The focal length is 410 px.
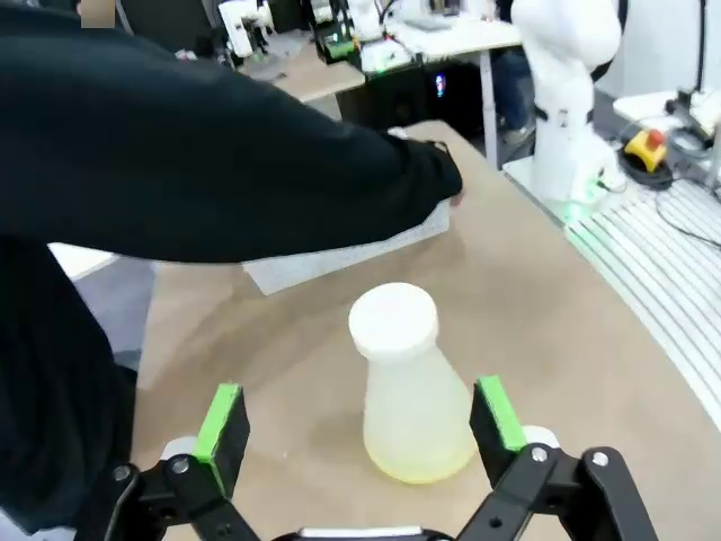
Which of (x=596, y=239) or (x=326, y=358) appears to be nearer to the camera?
(x=326, y=358)

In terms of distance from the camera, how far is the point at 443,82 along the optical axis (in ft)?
7.71

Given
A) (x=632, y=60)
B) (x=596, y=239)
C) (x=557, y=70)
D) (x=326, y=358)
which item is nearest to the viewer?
(x=326, y=358)

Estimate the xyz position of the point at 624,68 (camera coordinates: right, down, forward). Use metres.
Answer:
(1.917, -1.513, 2.217)

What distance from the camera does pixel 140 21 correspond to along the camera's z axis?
3.21 meters

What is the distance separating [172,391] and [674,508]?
1.771 ft

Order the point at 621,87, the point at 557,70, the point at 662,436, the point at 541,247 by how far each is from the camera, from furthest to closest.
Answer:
the point at 621,87 > the point at 557,70 > the point at 541,247 > the point at 662,436

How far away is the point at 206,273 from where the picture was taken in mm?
605

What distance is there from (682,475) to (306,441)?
0.35m

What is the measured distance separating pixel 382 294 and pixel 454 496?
18.8cm

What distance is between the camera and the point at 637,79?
2.15 m

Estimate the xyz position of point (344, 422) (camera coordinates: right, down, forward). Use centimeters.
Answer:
(-1.4, 13.8, 37.5)

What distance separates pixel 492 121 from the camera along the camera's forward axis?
6.006 ft

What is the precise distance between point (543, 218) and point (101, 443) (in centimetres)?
62.9

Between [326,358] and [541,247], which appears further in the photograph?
[541,247]

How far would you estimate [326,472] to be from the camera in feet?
1.11

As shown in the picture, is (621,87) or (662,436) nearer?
(662,436)

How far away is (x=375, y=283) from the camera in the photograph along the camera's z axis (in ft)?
1.65

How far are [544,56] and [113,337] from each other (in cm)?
226.7

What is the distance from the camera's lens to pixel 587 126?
63.1 cm

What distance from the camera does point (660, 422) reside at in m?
0.28

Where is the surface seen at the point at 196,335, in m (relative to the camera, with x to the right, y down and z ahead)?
(-0.215, 0.076, 0.509)

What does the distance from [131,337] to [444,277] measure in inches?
77.14
